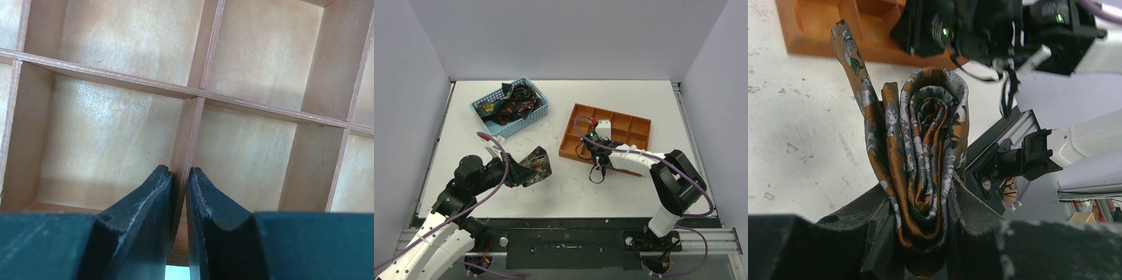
which nearer the spot at pixel x=18, y=54 or the orange tray at pixel x=106, y=140: spot at pixel x=18, y=54
which nearer the spot at pixel x=52, y=108 or the spot at pixel x=240, y=185: spot at pixel x=52, y=108
which nearer the spot at pixel x=367, y=164 or the spot at pixel x=166, y=149: spot at pixel x=166, y=149
which nearer the spot at pixel x=369, y=116 or the spot at pixel x=65, y=152: spot at pixel x=65, y=152
range the spot at pixel x=367, y=164 to the orange tray at pixel x=106, y=140 (millimeters): 192
line length the spot at pixel x=65, y=152 to the spot at pixel x=166, y=149 (millimeters): 63
distance the spot at pixel x=18, y=54 to the spot at pixel x=52, y=108 (millimeters): 46
